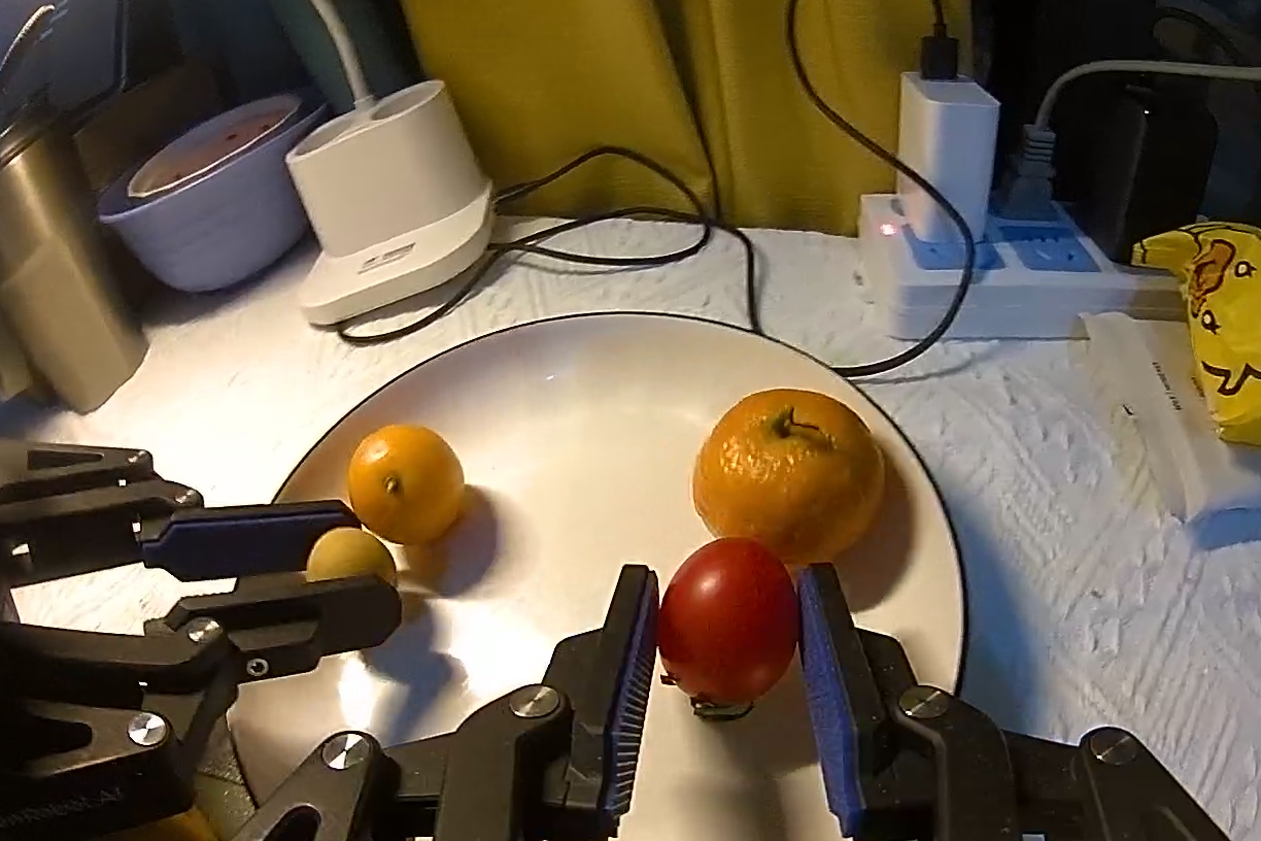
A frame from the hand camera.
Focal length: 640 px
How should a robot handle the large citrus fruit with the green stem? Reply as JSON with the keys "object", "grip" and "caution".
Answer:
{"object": "large citrus fruit", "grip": "hold it gently around its sides", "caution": "avoid squeezing hard enough to bruise it or split the peel"}
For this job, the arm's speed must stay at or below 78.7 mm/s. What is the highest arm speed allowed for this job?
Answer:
The highest arm speed allowed is 78.7 mm/s.
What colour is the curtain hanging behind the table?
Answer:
Mustard yellow
I'm curious how wide the red tomato at (728, 618) is.
Answer:
About 3.2 cm
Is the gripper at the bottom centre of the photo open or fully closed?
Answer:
It is open, with its jaws apart on either side of a round red fruit.
